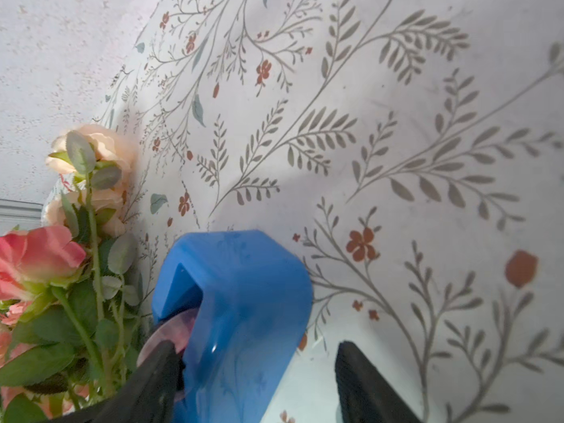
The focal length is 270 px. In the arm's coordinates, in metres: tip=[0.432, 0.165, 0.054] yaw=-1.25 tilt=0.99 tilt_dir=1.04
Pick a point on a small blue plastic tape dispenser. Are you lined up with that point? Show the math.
Small blue plastic tape dispenser: at (231, 274)
Where the gripper would land if it went straight down: (318, 339)
Offset right in the picture ≈ -0.010 m
Offset up in the picture ≈ 0.027 m
Picture right, in the arm's axes = (cos(yaw), sin(yaw)) = (cos(-1.25), sin(-1.25)) = (0.315, -0.949)
Picture up, in the arm's axes = (-sin(yaw), cos(yaw)) = (0.949, 0.315)
Move = offset right × picture right + offset up × picture up = -0.010 × (0.315, -0.949) + 0.027 × (0.949, 0.315) = (0.022, 0.018) m
Goal = tip + move = (0.432, 0.165) + (0.022, 0.018) = (0.454, 0.183) m
Length of the move = √(0.022² + 0.018²) = 0.028 m
Lined up (within 0.02 m)? 0.028 ≥ 0.02, so no
